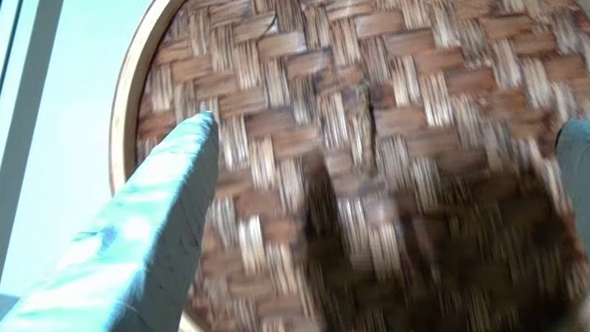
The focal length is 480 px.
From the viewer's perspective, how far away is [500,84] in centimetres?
23.7

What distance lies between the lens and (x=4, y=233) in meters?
0.439

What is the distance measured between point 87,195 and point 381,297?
287 mm

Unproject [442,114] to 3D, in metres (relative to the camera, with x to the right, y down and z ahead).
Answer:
(0.077, -0.027, 0.242)

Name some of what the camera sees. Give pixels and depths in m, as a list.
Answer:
- lid [384,50]: 0.251 m

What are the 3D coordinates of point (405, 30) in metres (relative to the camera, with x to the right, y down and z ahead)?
(0.060, -0.073, 0.249)

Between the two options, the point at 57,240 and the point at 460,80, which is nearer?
the point at 460,80

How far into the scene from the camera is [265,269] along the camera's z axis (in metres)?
0.261

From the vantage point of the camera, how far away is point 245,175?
0.871 feet

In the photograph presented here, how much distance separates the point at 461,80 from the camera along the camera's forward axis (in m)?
0.241

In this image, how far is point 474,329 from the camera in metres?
0.235

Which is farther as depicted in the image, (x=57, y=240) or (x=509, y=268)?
(x=57, y=240)

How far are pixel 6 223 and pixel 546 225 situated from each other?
1.395 ft

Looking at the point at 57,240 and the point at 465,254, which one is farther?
the point at 57,240

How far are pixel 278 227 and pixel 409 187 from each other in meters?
0.072

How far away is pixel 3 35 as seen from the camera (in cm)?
44.0

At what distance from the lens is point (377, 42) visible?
0.252 m

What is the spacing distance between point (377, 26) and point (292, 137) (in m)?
0.076
